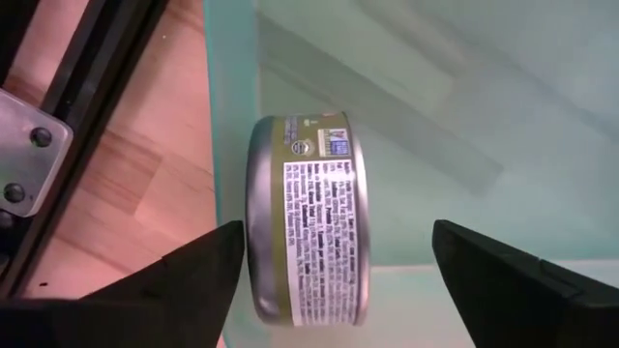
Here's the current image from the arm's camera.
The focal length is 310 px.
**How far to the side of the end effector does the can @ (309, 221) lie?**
1.1 centimetres to the left

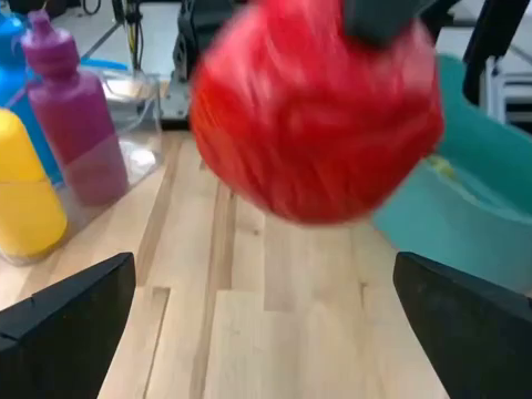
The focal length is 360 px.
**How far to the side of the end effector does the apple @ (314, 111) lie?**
1.1 centimetres to the right

